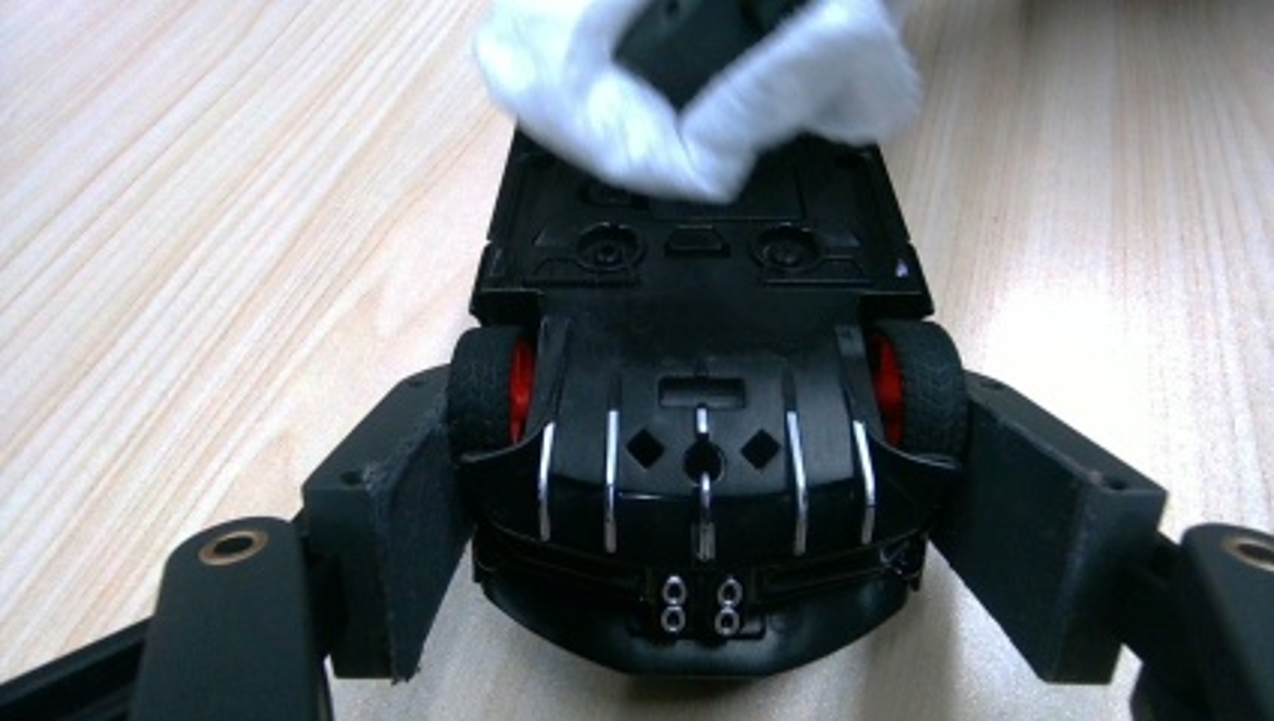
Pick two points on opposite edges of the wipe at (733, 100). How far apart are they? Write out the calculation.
Actual span ≈ 5.8 cm
Edge pixels: (497, 100), (917, 100)
Span in pixels = 917 - 497 = 420 px
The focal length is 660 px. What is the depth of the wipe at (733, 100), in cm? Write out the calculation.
Distance = focal length × actual span / span in pixels = 660 × 5.8 / 420 = 9.1 cm
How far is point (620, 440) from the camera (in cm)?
7.4
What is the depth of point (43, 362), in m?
0.157
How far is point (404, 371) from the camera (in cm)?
14.1
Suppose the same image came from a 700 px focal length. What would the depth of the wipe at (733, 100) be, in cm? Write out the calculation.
Distance = focal length × actual span / span in pixels = 700 × 5.8 / 420 = 9.7 cm
